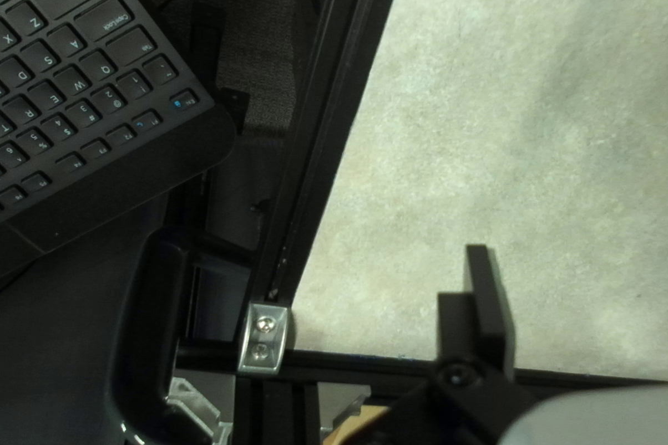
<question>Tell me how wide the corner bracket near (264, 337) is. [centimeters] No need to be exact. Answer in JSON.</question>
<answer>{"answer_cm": 2}</answer>
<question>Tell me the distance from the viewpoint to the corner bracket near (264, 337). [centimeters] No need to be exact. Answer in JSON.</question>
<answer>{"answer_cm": 28}</answer>
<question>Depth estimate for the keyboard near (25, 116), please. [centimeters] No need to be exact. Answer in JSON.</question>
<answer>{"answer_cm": 36}</answer>
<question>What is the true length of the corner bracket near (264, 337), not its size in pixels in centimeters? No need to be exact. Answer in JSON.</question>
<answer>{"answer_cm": 3}</answer>
